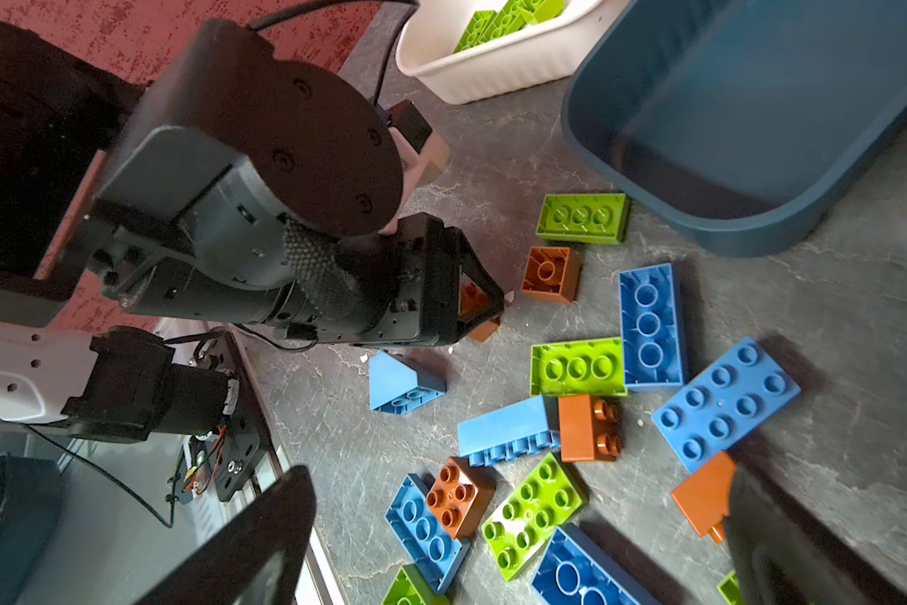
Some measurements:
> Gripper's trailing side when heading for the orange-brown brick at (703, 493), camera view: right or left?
Left
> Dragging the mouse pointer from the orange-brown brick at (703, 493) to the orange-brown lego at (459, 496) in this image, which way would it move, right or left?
Left
